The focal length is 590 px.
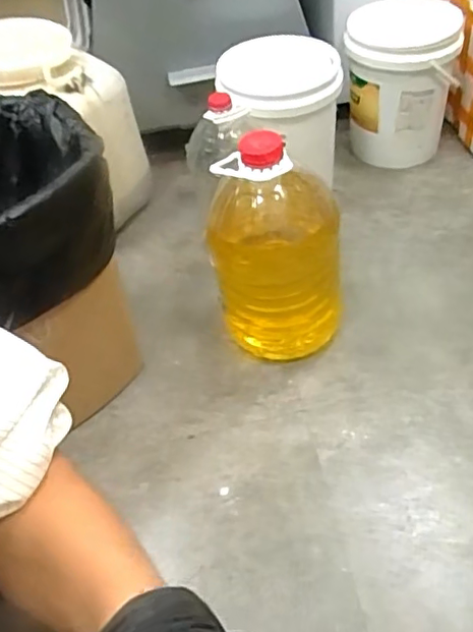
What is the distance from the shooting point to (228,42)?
58.09 inches

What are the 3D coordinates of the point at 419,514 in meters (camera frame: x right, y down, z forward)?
(0.309, 0.331, 0.984)

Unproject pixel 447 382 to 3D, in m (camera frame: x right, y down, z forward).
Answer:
(0.429, 0.132, 1.171)

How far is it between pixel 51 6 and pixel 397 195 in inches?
43.70

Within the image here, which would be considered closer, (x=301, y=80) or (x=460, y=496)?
(x=460, y=496)

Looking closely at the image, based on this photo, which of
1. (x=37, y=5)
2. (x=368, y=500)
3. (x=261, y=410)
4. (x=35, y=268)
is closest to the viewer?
(x=35, y=268)

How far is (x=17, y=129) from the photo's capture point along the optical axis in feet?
3.54

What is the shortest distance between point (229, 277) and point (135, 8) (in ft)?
2.71

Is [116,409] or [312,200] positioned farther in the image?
[116,409]

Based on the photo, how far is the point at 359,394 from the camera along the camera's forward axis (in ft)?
3.88

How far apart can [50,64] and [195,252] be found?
0.53 meters

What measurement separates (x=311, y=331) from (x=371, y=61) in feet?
2.39

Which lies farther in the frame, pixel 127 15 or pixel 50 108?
pixel 127 15

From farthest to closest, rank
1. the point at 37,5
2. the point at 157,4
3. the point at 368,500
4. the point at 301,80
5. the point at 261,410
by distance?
the point at 37,5 > the point at 157,4 > the point at 301,80 > the point at 261,410 > the point at 368,500

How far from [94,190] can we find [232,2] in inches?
31.33

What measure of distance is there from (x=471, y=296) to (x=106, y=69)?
100.1 cm

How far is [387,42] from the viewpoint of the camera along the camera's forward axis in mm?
1384

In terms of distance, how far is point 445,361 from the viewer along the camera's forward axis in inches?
47.28

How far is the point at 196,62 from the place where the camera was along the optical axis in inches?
59.47

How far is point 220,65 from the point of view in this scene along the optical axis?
1368 millimetres

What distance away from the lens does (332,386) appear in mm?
1202

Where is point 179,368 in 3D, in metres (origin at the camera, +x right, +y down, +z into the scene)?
(-0.118, 0.110, 1.282)

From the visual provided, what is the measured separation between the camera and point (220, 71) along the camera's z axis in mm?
1370
